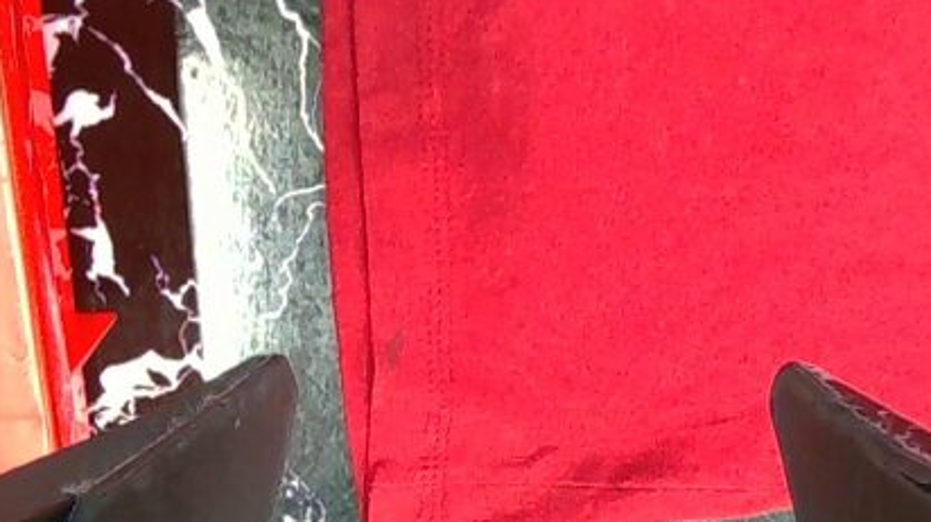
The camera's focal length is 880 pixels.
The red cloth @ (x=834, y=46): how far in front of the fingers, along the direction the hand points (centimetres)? 14.4cm
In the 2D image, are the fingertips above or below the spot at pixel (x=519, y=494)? Above
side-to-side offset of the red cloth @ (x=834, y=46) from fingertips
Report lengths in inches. Right: 3.5in
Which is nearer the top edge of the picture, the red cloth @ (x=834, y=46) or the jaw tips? The red cloth @ (x=834, y=46)
